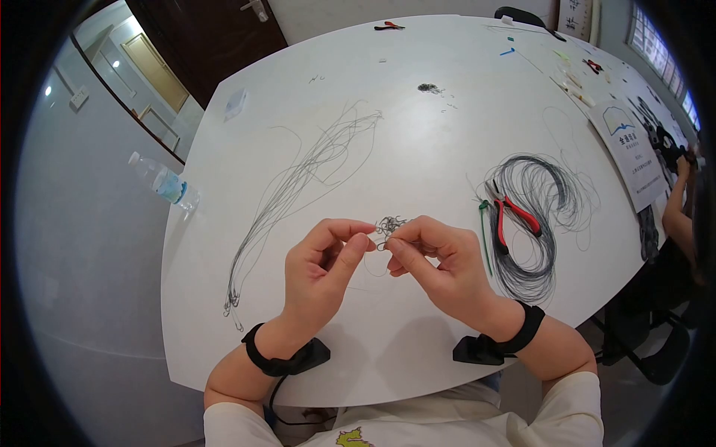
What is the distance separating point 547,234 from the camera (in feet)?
0.901

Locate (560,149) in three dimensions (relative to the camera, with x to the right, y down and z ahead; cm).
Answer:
(40.4, -15.2, 31.7)

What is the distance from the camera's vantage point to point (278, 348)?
200 millimetres

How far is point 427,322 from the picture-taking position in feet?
0.916

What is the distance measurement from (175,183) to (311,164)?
1.012ft

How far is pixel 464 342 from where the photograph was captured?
0.221 metres

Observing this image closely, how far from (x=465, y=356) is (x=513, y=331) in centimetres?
6.8

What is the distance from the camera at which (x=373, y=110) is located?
0.426m

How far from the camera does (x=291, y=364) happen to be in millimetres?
227

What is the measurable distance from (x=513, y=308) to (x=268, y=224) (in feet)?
1.244

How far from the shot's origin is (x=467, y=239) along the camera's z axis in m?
0.180

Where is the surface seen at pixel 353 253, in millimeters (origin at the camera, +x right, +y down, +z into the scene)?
(-9, 26, 200)

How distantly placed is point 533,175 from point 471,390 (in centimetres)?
40.0

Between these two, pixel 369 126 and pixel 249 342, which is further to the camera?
pixel 369 126

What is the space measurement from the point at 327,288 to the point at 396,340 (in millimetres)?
150

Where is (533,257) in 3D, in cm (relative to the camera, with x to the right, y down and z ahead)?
(25.7, 5.1, 27.1)

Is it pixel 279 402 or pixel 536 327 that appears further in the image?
pixel 279 402

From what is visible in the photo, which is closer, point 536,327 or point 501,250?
point 536,327

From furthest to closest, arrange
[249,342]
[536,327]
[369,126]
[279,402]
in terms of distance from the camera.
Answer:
[369,126] → [279,402] → [249,342] → [536,327]

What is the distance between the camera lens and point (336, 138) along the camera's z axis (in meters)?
0.421

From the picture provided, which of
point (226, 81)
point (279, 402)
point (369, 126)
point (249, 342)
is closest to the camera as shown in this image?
point (249, 342)

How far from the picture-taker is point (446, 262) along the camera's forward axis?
7.39 inches

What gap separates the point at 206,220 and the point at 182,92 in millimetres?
3025
